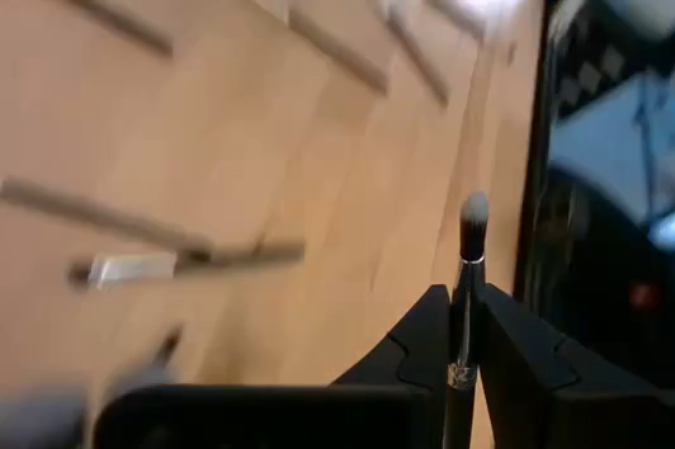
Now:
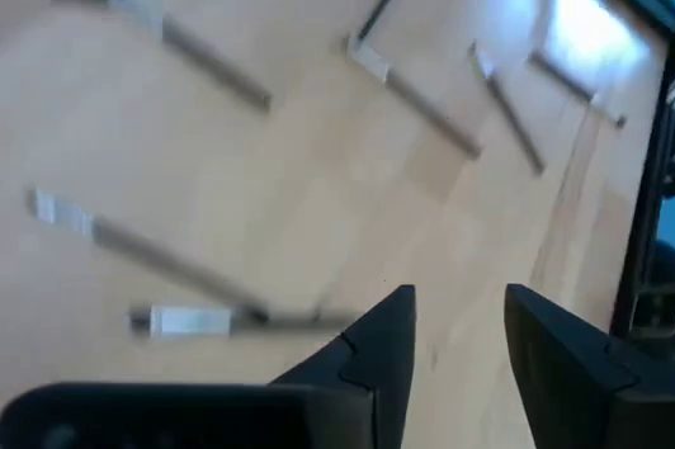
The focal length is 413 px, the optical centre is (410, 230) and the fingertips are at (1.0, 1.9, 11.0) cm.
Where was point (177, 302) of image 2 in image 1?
[115, 252]
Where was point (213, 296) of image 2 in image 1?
[151, 242]
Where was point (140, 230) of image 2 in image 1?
[59, 186]
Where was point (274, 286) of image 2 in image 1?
[211, 226]
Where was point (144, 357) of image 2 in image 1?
[88, 305]
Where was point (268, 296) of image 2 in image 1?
[207, 236]
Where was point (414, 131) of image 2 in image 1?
[321, 71]
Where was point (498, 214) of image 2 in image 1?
[410, 146]
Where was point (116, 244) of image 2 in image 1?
[34, 203]
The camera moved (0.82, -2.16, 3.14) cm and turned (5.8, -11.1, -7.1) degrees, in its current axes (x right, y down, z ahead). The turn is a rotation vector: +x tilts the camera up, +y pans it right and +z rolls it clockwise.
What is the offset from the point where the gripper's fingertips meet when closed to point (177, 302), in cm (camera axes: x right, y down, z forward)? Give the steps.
Match in image 1: (115, 252)
Lens distortion: small
Corrected for the turn = (115, 252) rotated by (-5.8, 11.1, 7.1) degrees = (218, 261)
Shift in x = 218 - 177 = 41 px
Pixels from centre = 218 - 410 = -192 px
Depth = (focal length * move right - pixels from centre * move ahead) / shift = (413 * 0.82 - (-192) * 3.14) / 41 = (338.66 - (-602.88)) / 41 = 941.54 / 41 = 23.0 cm
Right of the camera: about -13.1 cm
Down from the camera: about 4.1 cm
Offset = (right, down, depth) - fingertips = (-13.1, 4.1, 23.0) - (1.0, 1.9, 11.0) = (-14.1, 2.2, 12.0) cm
Between the fingers? no
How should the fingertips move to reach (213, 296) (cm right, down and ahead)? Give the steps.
Match in image 1: (151, 242)
Lens distortion: small
Corrected for the turn = (151, 242) rotated by (-5.8, 11.1, 7.1) degrees = (249, 256)
Shift in y = 256 - 296 = -40 px
Pixels from centre = 256 - 230 = 26 px
Depth = (focal length * move down - pixels from centre * move ahead) / shift = (413 * (-2.16) - 26 * 3.14) / (-40) = (-892.08 - 81.64) / (-40) = -973.72 / (-40) = 24.3 cm
Right of the camera = (x - centre x) * depth / focal length = (213 - 410) * 24.3 / 413 = -11.6 cm
Down from the camera = (y - centre y) * depth / focal length = (296 - 230) * 24.3 / 413 = 3.9 cm
Offset = (right, down, depth) - fingertips = (-11.6, 3.9, 24.3) - (1.0, 1.9, 11.0) = (-12.6, 2.0, 13.3) cm
Between the fingers? no
